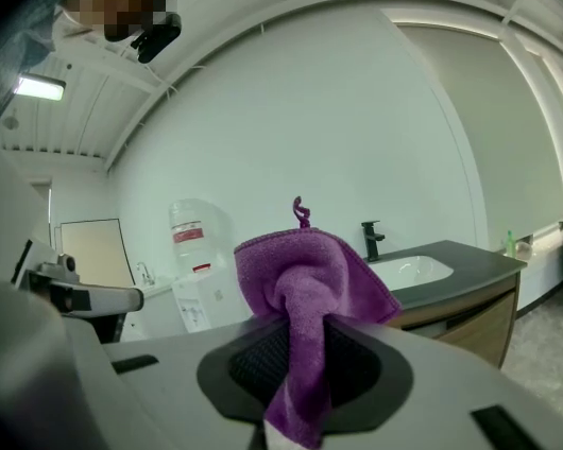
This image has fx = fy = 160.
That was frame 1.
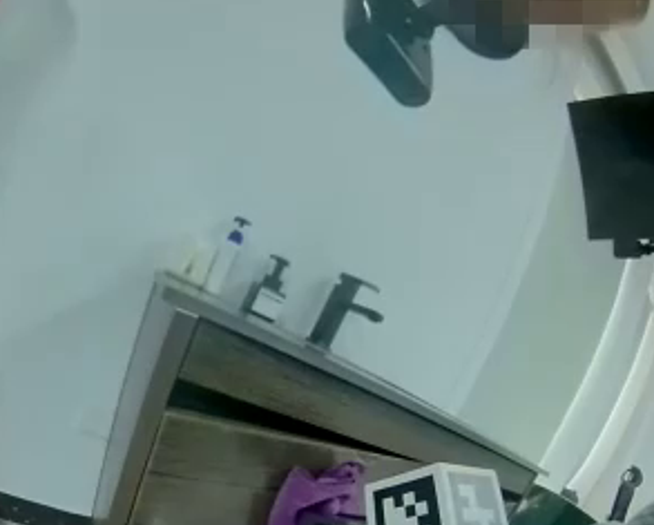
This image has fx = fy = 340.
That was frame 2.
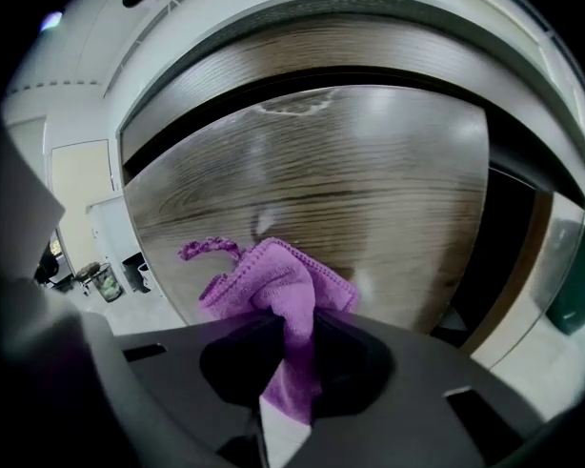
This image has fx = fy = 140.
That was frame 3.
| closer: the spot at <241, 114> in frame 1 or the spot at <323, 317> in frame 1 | the spot at <323, 317> in frame 1 |
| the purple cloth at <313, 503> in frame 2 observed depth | 28.9 cm |
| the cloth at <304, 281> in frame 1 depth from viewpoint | 9.6 cm |
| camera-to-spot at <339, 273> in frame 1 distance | 9.6 cm |
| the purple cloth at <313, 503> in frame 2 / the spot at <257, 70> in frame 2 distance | 85.3 cm |
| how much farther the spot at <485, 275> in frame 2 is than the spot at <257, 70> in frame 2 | 39.7 cm |
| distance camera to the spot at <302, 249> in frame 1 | 10.3 cm |
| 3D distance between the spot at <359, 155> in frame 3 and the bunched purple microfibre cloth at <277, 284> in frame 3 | 9.4 cm |
